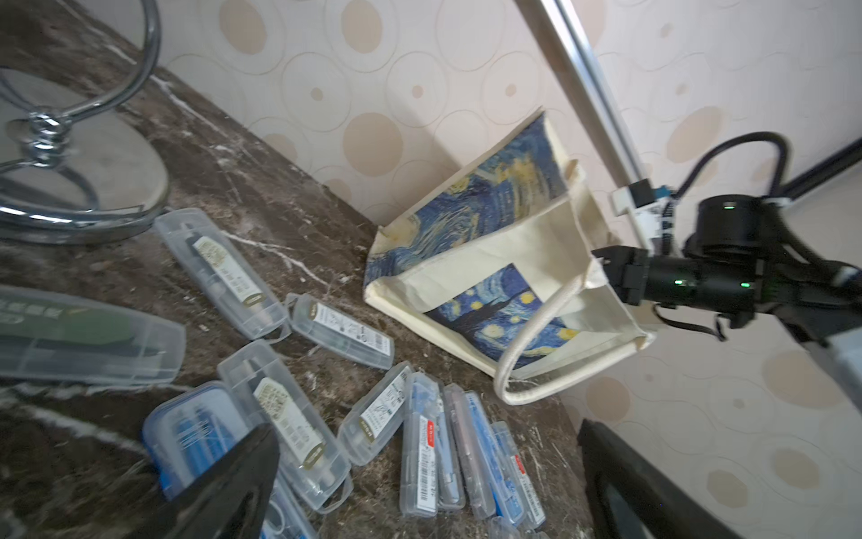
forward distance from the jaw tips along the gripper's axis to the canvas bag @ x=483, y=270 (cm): 25.3
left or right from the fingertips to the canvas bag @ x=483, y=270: right
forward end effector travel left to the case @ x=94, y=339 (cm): 7.8
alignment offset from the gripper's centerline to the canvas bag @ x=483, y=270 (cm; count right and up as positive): 6.6, -7.4
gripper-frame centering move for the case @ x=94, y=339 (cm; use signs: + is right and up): -19.6, -2.7
